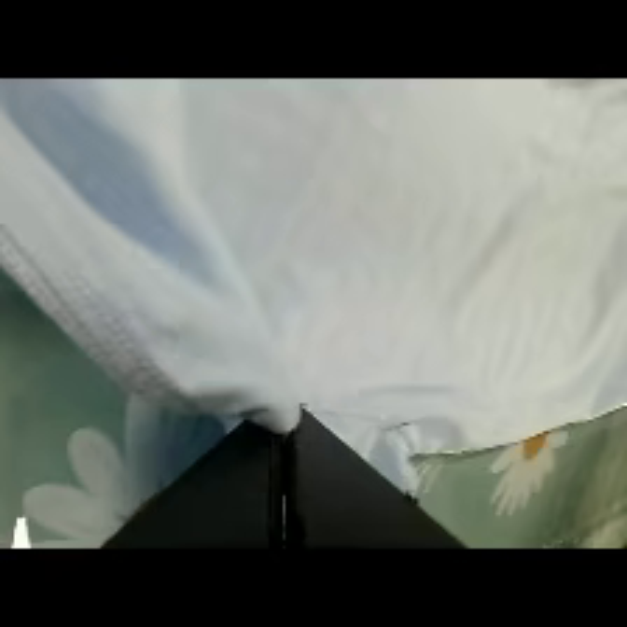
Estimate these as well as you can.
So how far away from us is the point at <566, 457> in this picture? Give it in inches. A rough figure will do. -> 21 in
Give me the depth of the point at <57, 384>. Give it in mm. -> 194 mm
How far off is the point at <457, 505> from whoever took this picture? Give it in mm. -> 415 mm
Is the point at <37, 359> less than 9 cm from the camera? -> No
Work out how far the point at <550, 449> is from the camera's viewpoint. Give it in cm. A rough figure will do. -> 49 cm
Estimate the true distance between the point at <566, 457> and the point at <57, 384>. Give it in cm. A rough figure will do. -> 44 cm
